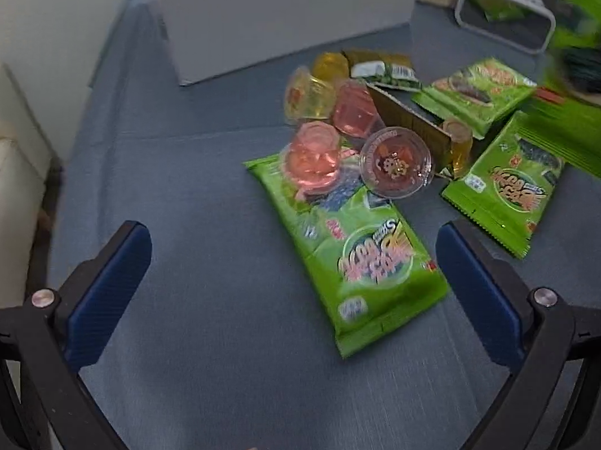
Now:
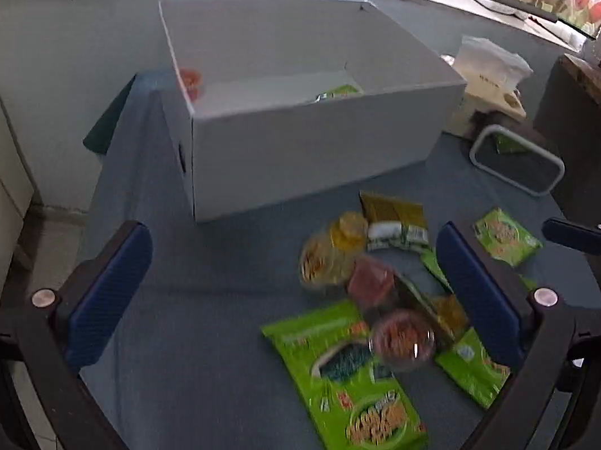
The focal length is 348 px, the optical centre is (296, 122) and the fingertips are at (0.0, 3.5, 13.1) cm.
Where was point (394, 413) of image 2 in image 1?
[396, 246]
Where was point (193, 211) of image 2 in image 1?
[177, 74]
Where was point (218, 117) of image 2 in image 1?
out of view
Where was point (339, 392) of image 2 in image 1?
[328, 220]
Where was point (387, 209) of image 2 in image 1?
[369, 56]
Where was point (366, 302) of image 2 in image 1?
[353, 131]
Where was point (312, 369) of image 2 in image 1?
[296, 194]
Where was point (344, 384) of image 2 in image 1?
[333, 212]
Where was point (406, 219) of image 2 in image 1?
[389, 60]
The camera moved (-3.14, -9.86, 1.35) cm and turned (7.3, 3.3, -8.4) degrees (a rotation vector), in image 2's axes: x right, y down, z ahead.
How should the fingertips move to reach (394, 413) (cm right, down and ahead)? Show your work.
Same point in image 1: (396, 246)
Lens distortion: too large to triangulate
Estimated depth ≈ 17.2 cm
Right of the camera ≈ 6.9 cm
Down from the camera ≈ 20.4 cm
From the fingertips = (right, down, depth) − fingertips = (6.9, 20.4, 17.2) − (0.0, 3.5, 13.1) = (6.9, 16.9, 4.1) cm
Between the fingers? no
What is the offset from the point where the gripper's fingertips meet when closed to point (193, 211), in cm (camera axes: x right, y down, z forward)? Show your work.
Same point in image 1: (177, 74)
Lens distortion: too large to triangulate
Estimated depth ≈ 27.9 cm
Right of the camera ≈ -8.7 cm
Down from the camera ≈ 7.5 cm
From the fingertips = (right, down, depth) − fingertips = (-8.7, 7.5, 27.9) − (0.0, 3.5, 13.1) = (-8.7, 4.0, 14.8) cm
Between the fingers? no
